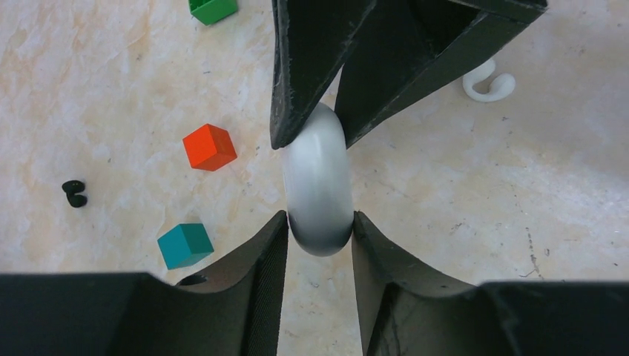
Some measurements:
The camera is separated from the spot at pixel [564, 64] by 179 millimeters.
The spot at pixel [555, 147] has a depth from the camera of 177 millimeters.
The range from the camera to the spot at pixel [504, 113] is 188 millimeters.
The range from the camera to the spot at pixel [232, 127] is 253 millimeters.
